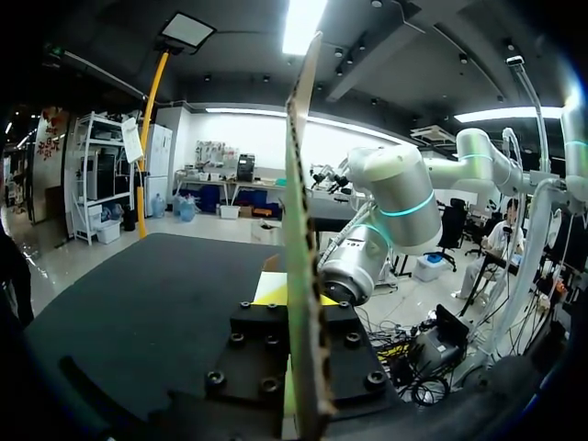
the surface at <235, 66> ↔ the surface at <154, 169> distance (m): 2.81
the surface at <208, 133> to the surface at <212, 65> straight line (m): 1.86
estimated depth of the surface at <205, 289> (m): 0.38
